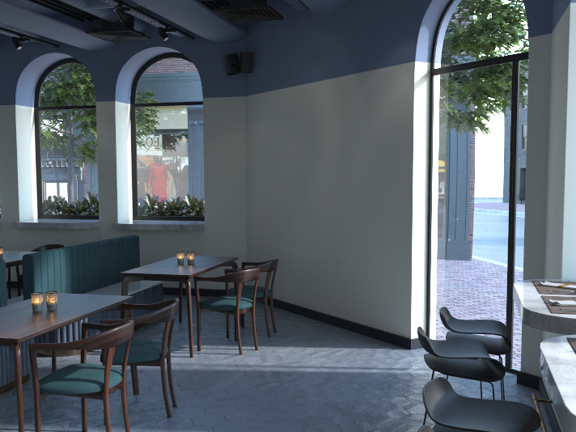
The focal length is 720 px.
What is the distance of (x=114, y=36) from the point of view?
9.26m

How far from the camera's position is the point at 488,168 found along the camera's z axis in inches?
244

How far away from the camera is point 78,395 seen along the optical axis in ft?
13.6

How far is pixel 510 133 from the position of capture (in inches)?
236

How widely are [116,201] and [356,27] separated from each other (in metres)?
4.40

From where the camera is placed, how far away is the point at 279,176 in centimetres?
879

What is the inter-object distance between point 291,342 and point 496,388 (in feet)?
7.16

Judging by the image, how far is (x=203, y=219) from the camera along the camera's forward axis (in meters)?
10.2

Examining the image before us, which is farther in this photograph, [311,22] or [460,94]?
[311,22]

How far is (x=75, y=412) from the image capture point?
4954mm

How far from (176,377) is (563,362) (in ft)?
12.8

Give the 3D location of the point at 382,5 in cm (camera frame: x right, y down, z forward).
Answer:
(91, -203, 702)

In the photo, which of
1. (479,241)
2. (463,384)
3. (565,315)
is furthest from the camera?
(479,241)

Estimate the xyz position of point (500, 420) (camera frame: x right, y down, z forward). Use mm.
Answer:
(796, 767, 2696)

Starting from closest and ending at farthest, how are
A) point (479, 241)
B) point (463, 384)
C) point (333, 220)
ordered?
point (463, 384) → point (479, 241) → point (333, 220)

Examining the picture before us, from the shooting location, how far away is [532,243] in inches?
219

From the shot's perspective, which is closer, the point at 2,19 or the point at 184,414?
the point at 184,414

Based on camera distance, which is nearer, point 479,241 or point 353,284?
point 479,241

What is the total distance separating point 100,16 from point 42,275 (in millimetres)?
3674

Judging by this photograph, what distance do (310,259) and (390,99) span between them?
219 cm

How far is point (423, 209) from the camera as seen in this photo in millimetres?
6800

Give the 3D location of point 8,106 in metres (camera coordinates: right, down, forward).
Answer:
(-4.05, -1.59, 10.33)

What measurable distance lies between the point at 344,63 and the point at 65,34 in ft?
11.9
